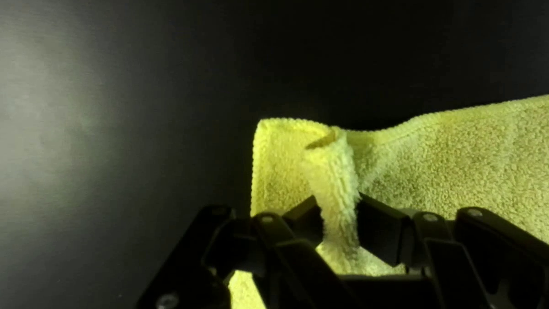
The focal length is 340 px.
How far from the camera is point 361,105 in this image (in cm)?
15.9

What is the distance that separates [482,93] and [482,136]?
0.067 ft

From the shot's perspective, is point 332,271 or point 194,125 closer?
point 332,271

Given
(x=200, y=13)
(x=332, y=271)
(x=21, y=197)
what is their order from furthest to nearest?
(x=21, y=197) > (x=200, y=13) > (x=332, y=271)

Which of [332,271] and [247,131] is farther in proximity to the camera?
[247,131]

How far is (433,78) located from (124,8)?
141mm

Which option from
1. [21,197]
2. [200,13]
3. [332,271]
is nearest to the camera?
[332,271]

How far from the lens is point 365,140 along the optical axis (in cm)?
16.1

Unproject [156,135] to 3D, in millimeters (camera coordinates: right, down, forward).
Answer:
(-56, -9, 158)

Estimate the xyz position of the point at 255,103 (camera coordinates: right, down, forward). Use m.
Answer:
(-0.009, -0.024, 0.156)

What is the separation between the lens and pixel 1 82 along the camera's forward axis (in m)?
0.146

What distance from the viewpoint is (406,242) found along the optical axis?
10.2 centimetres

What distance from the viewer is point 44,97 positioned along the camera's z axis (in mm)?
149

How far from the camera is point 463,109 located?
0.161 m

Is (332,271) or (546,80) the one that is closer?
(332,271)

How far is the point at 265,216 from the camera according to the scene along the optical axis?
4.84 inches

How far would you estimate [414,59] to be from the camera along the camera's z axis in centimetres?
15.4

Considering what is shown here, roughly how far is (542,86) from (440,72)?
52mm

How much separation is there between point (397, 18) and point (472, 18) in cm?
3.4

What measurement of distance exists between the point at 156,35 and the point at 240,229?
0.091 m

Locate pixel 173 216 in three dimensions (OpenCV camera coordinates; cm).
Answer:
(-5.1, 3.2, 17.1)

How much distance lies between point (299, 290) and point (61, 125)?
0.439 feet

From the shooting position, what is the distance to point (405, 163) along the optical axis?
164 mm
